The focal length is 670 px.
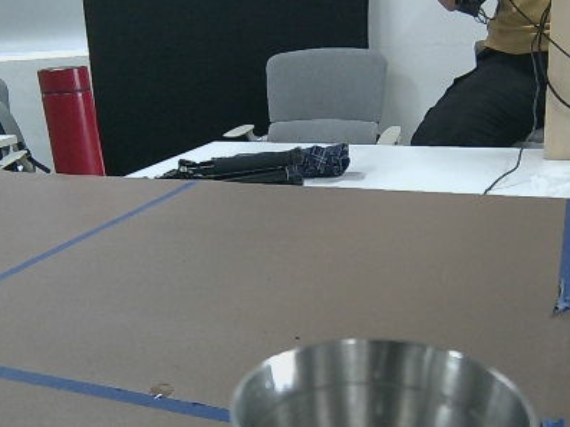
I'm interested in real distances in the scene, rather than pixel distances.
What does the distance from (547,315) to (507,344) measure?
0.046m

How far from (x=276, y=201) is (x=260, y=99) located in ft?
6.535

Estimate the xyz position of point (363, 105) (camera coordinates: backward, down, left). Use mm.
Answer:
(-2360, -381, -278)

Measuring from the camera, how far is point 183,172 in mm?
1020

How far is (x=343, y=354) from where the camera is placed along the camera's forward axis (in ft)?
0.776

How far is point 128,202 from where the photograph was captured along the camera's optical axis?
0.703 metres

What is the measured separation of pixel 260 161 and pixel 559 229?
62.3 centimetres

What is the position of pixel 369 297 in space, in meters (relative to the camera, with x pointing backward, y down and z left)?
(-0.438, 0.056, -0.056)

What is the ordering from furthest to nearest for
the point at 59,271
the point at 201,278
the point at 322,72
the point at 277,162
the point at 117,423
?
the point at 322,72, the point at 277,162, the point at 59,271, the point at 201,278, the point at 117,423

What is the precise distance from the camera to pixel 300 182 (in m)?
1.086

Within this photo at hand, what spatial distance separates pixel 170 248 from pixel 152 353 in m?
0.180

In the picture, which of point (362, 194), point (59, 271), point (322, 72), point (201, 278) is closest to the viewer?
point (201, 278)

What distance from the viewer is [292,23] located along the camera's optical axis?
2.489 meters

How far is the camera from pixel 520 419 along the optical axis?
0.649 ft

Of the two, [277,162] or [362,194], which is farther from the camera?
[277,162]

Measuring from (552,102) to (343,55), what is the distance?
49.74 inches

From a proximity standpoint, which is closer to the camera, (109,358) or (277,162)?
(109,358)

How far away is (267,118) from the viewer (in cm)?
262.8

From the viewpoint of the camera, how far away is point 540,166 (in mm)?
1136

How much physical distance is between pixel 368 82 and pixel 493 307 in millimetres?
2000

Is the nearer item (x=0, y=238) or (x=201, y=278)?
(x=201, y=278)

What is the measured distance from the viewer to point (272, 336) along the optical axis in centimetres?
39.7

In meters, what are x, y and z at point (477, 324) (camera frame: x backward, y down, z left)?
(-0.391, 0.066, -0.115)
